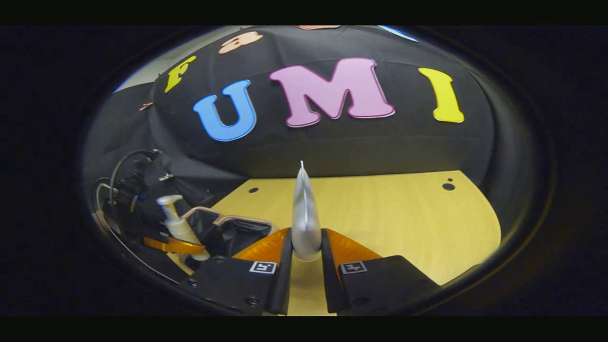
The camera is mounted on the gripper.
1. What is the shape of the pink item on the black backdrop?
It is shaped like a capital letter M.
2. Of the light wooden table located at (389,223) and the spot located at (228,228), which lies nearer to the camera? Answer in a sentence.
The nearer to the camera, of the light wooden table located at (389,223) and the spot located at (228,228), is the light wooden table.
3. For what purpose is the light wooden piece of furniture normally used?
It is normally used as a flat surface on which to place objects or carry out work.
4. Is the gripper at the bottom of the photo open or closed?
Closed around an object
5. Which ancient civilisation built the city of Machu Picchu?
The Inca civilisation built Machu Picchu.
